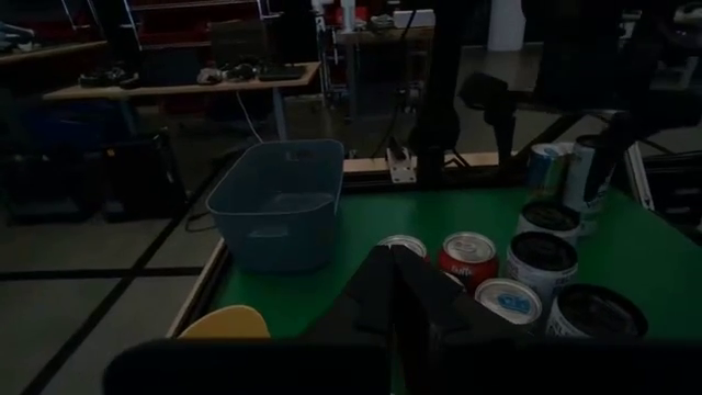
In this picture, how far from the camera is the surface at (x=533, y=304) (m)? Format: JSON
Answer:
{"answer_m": 0.293}
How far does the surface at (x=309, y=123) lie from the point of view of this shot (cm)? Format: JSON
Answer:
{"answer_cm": 346.7}
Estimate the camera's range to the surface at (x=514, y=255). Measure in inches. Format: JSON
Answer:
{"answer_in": 12.4}
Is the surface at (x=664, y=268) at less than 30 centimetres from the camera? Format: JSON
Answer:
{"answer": false}
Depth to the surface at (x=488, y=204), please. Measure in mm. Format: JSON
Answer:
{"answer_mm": 677}
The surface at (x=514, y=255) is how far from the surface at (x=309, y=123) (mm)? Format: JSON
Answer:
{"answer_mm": 3302}
